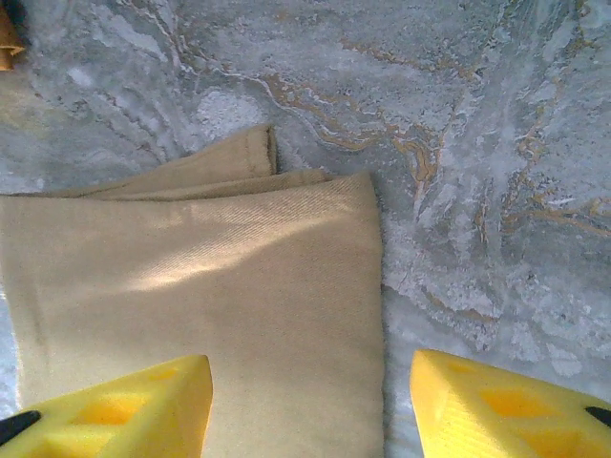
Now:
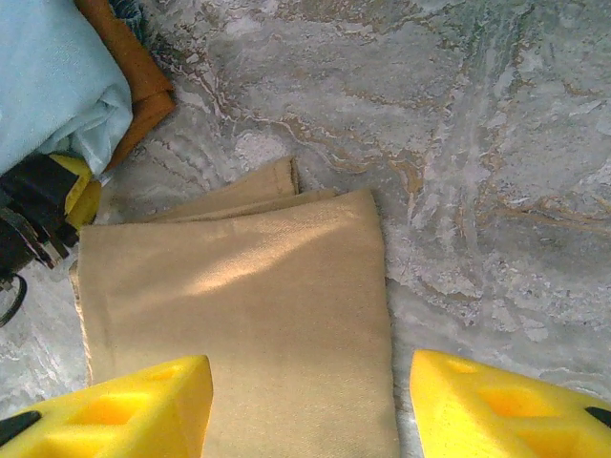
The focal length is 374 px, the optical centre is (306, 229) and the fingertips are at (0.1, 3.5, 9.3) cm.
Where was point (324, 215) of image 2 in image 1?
[309, 205]
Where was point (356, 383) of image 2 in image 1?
[339, 408]
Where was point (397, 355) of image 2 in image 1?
[389, 376]
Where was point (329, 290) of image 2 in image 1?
[311, 297]
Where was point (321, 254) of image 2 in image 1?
[302, 253]
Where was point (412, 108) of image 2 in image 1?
[430, 70]
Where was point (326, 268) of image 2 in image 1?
[309, 271]
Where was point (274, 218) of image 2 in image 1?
[244, 204]
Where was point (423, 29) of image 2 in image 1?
out of view
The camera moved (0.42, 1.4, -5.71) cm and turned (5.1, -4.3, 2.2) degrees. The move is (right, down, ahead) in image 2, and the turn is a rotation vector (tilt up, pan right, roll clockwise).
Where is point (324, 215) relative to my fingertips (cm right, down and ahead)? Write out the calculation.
Same point in image 1: (309, 205)
Lens distortion: small
Without the rotation = (309, 205) rotated by (-5.1, 4.3, -2.2) degrees = (337, 238)
Disparity in y = 238 - 215 = 23 px
Pixels from centre = 238 - 229 = 9 px
Depth = (focal length · move down - pixels from centre · move ahead) / disparity = (374 · 1.4 - 9 · (-5.71)) / 23 = (523.6 - (-51.39)) / 23 = 574.99 / 23 = 25.0 cm
Right of the camera = (x - centre x) · depth / focal length = (324 - 306) · 25.0 / 374 = 1.2 cm
Down from the camera = (y - centre y) · depth / focal length = (215 - 229) · 25.0 / 374 = -0.9 cm
Offset = (right, down, depth) - fingertips = (1.2, -0.9, 25.0) - (0.1, 3.5, 9.3) = (1.1, -4.4, 15.7) cm
Between the fingers? no
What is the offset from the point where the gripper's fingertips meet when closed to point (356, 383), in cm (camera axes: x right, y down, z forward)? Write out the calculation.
Same point in image 1: (339, 408)
Lens distortion: small
Without the rotation = (339, 408) rotated by (-5.1, 4.3, -2.2) degrees = (378, 451)
Disparity in y = 451 - 383 = 68 px
Pixels from centre = 451 - 229 = 222 px
Depth = (focal length · move down - pixels from centre · move ahead) / disparity = (374 · 1.4 - 222 · (-5.71)) / 68 = (523.6 - (-1267.62)) / 68 = 1791.22 / 68 = 26.3 cm
Right of the camera ≈ 3.5 cm
Down from the camera ≈ 11.0 cm
Offset = (right, down, depth) - fingertips = (3.5, 11.0, 26.3) - (0.1, 3.5, 9.3) = (3.4, 7.5, 17.0) cm
Between the fingers? no
